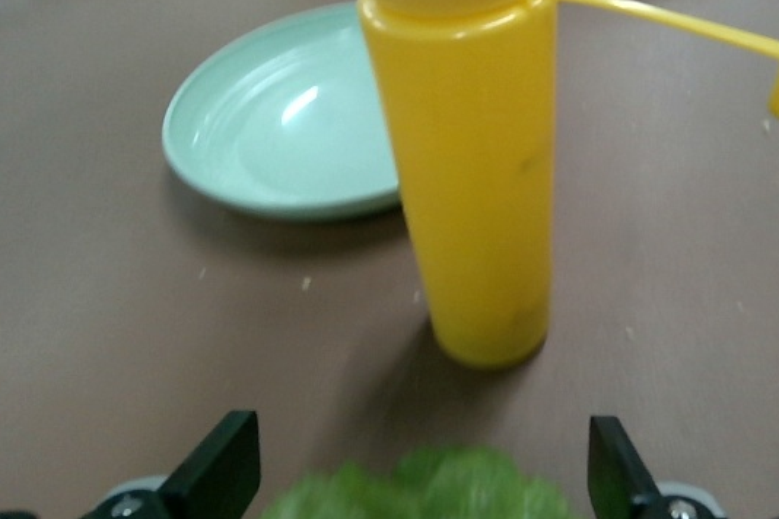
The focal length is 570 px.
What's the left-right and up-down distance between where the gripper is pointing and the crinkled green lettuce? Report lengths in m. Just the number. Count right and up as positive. 0.007, -0.027
